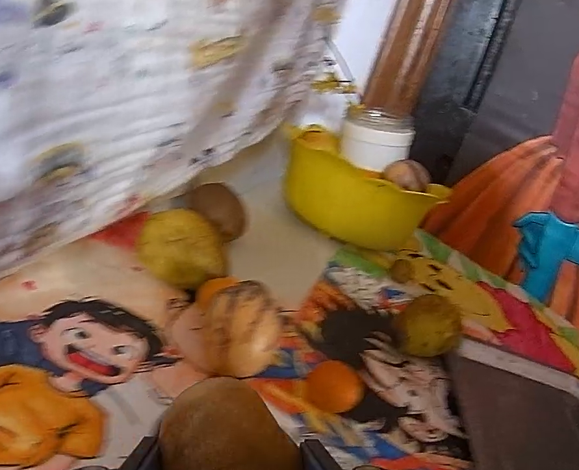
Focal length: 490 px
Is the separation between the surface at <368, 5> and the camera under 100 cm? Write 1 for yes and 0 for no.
1

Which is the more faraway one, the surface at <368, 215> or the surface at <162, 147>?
The surface at <368, 215>

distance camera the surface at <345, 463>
23.8 cm

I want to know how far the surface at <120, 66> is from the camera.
21.2 cm

